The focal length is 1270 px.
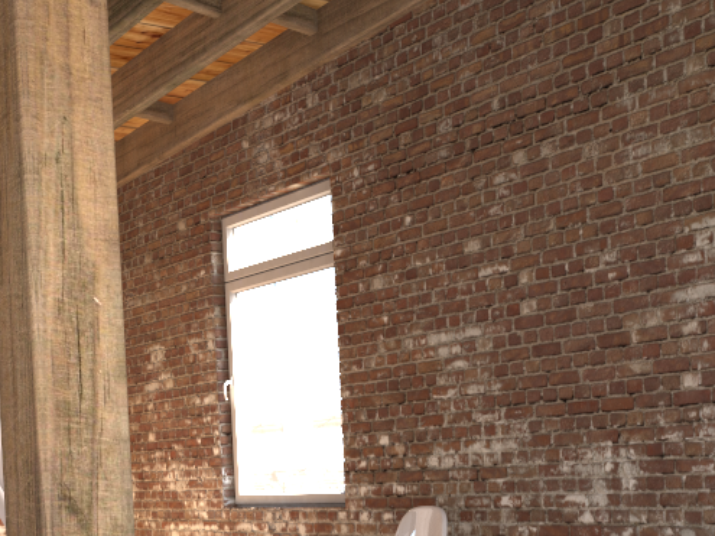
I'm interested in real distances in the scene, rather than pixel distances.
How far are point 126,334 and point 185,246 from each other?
1007mm

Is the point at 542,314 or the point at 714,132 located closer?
the point at 714,132

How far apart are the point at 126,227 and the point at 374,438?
313 cm

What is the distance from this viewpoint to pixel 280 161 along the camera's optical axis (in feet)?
24.3

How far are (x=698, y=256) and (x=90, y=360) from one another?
2.50 meters

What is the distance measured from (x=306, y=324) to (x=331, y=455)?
78cm

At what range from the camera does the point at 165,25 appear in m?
7.09

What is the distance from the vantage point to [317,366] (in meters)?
7.19

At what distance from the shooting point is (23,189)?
3.63 m

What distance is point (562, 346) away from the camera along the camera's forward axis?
18.2 ft

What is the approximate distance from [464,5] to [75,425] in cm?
335

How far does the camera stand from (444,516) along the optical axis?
5.89 metres

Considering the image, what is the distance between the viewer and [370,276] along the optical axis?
21.9 ft

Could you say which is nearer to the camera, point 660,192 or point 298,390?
point 660,192

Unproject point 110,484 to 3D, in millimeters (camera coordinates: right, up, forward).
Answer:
(-714, -620, 3627)

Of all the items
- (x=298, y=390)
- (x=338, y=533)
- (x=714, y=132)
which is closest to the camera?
(x=714, y=132)

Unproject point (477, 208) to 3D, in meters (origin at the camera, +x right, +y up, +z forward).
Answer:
(0.55, 0.26, 6.06)

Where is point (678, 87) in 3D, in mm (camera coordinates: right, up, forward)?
(1234, 682, 5163)

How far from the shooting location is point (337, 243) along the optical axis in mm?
6928

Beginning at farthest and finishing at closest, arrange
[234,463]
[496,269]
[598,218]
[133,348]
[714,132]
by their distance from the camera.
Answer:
[133,348], [234,463], [496,269], [598,218], [714,132]

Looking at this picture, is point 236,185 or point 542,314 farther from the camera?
point 236,185

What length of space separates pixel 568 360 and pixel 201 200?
3.31 m

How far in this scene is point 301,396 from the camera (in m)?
7.30
